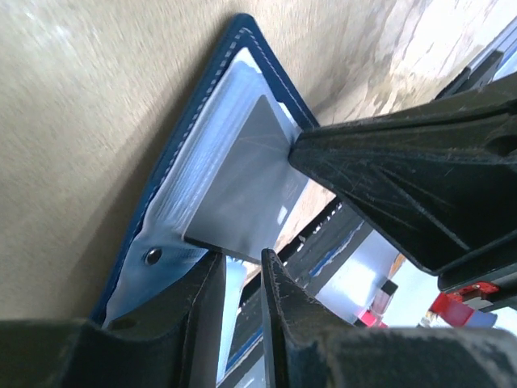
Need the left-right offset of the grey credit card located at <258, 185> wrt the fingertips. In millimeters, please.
6 right
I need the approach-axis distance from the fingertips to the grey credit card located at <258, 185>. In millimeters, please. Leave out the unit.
26
